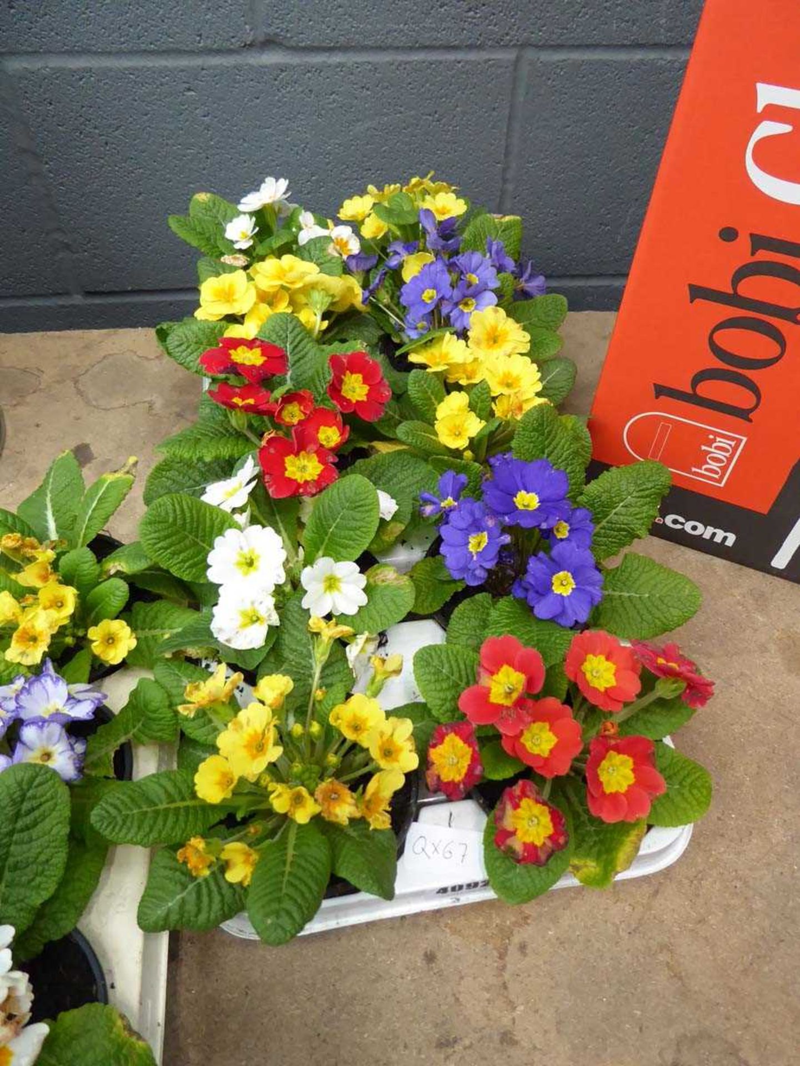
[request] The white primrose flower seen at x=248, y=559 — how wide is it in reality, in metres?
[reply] 0.044 m
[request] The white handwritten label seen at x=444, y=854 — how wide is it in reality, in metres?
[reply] 0.043 m
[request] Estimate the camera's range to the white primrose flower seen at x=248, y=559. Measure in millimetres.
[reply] 620 mm
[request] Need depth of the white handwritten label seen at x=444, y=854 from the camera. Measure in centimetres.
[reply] 60.2 cm
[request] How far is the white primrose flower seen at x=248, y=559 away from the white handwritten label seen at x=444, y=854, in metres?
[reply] 0.197 m
